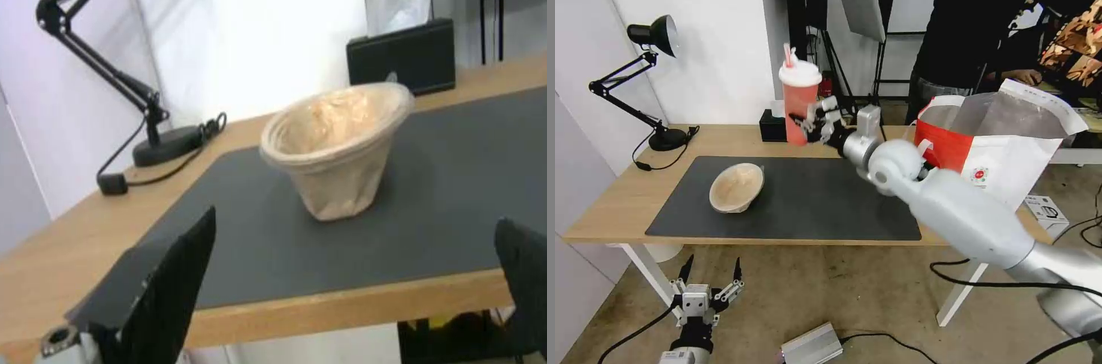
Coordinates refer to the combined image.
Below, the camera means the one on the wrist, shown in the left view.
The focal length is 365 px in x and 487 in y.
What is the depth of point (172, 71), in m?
0.89
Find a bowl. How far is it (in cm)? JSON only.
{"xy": [339, 146], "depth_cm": 28.7}
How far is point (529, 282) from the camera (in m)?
0.11
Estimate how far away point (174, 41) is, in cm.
87.0
